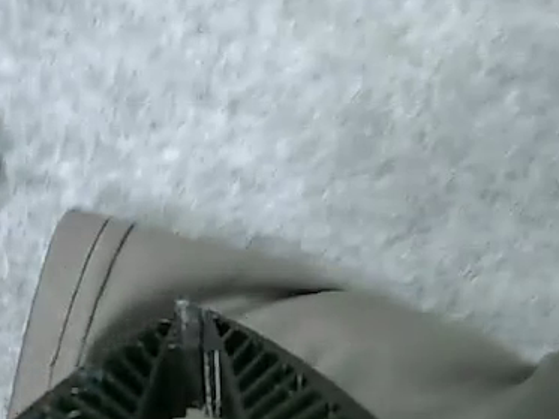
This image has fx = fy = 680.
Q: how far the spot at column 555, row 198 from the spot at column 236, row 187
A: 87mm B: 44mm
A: A
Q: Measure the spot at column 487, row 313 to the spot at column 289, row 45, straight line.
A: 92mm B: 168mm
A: A
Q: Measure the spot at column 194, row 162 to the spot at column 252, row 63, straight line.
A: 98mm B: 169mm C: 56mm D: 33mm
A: D
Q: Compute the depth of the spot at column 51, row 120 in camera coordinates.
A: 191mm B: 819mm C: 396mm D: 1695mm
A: A
